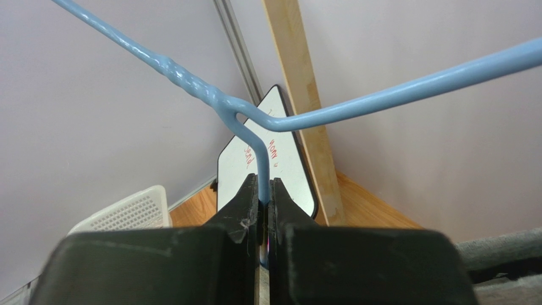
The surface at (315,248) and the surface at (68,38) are 708 mm apart.
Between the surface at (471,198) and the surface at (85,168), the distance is 807 mm.
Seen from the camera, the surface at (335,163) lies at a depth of 687 mm.
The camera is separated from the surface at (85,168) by 682 mm.
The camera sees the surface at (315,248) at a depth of 33 mm.
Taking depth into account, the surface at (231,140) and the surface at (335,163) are 302 mm apart.
